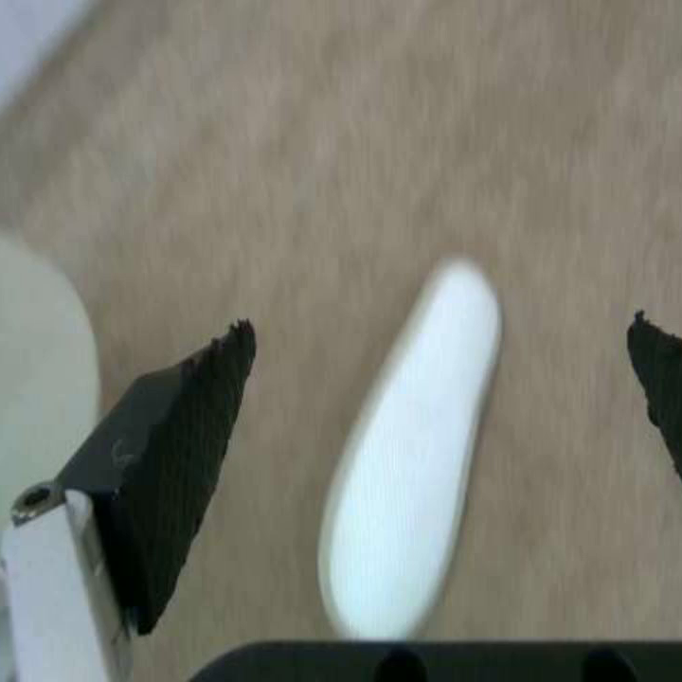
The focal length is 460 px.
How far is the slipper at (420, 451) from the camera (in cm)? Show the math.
Real span ≈ 9.8 cm
Edge pixels: (349, 436), (471, 463)
Apparent span = sqrt((471 - 349)^2 + (463 - 436)^2) = 125 px
Distance = focal length * real span / apparent span = 460 * 9.8 / 125 = 36.1 cm
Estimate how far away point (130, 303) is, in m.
0.491
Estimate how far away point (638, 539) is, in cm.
34.3
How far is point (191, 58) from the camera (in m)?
0.602
